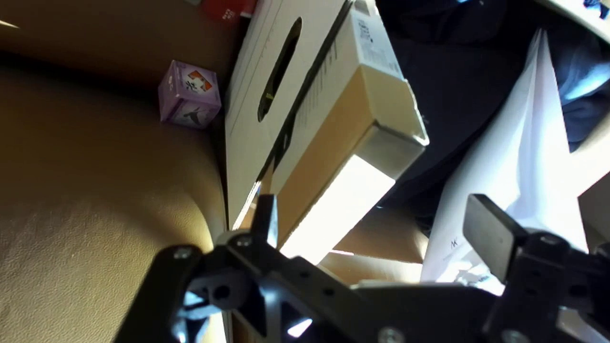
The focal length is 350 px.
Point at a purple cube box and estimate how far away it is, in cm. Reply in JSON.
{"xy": [190, 95], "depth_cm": 44.6}
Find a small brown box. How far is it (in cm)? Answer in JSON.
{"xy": [329, 129], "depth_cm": 19.1}
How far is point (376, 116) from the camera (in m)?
0.149
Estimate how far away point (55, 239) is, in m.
0.290
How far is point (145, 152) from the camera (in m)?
0.404
